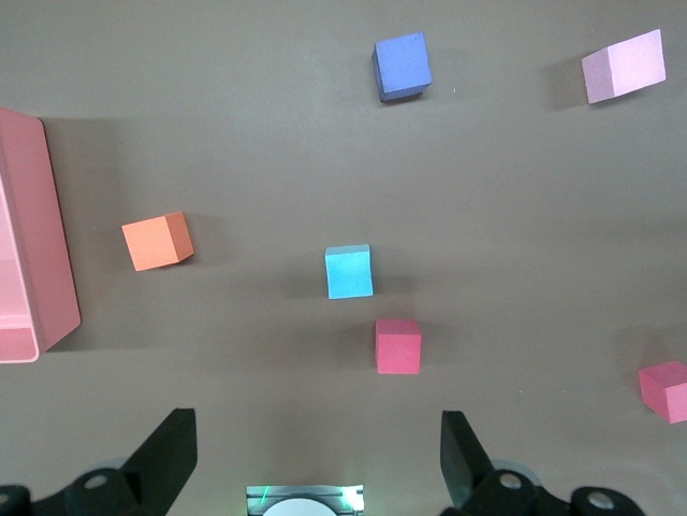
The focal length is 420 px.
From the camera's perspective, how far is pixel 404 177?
58.0 cm

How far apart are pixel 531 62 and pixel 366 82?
0.22m

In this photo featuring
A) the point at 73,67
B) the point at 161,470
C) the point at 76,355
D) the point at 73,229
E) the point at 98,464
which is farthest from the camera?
the point at 98,464

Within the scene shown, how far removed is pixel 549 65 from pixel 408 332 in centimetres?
40.2

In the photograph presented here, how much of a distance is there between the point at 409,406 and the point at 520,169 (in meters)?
0.39

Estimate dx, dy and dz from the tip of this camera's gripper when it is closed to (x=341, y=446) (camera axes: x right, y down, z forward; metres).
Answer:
(0.002, 0.236, 0.508)

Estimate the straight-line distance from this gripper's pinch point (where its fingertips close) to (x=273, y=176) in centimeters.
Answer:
46.3

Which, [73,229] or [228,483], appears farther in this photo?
[228,483]

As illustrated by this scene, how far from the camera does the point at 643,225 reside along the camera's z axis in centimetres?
59.3

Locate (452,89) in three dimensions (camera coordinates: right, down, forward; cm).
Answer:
(14.1, -23.1, 55.4)

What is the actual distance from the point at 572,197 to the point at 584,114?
0.11 meters

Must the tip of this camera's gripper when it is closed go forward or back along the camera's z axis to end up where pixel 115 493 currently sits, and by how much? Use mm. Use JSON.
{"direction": "back", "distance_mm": 65}

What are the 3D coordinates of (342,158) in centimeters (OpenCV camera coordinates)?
(-0.5, -14.3, 57.4)

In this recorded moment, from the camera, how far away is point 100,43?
54.2 cm

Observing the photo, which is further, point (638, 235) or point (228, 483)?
point (228, 483)

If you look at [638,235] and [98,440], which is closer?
[638,235]

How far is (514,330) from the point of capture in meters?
0.63

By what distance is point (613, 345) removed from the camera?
0.63 metres

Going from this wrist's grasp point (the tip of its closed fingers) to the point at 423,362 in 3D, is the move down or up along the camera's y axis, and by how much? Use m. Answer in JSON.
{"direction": "down", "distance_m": 0.092}

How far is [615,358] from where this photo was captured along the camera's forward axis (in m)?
0.64

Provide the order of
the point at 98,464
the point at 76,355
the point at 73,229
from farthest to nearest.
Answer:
the point at 98,464 > the point at 76,355 > the point at 73,229

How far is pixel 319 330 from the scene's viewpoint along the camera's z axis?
62.9cm

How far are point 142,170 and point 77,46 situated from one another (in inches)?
6.82

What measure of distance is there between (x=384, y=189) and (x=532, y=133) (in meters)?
0.22

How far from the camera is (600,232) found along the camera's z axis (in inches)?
23.45

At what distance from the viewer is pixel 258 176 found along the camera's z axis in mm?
580

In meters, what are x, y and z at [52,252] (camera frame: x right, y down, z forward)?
(-0.404, -0.014, 0.565)
